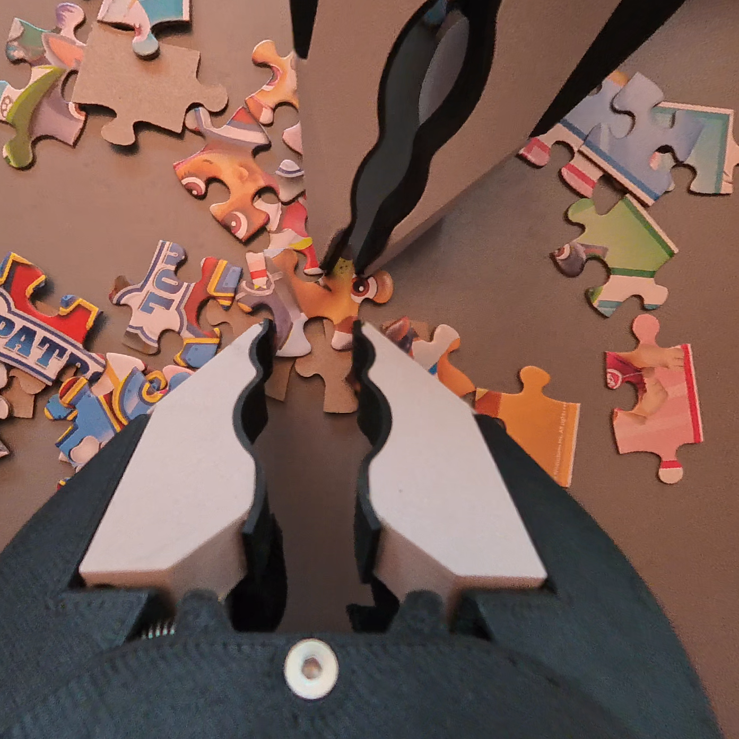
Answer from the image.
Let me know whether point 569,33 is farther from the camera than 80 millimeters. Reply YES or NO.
YES

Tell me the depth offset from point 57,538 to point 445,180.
62 millimeters

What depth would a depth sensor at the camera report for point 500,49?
102 millimeters

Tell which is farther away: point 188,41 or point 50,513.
point 188,41

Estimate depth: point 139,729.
41 millimeters

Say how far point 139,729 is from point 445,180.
129 millimeters

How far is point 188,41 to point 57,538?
174 millimeters

